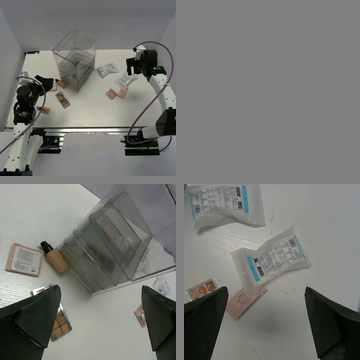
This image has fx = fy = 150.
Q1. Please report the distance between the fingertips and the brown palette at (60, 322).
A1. 25.9 centimetres.

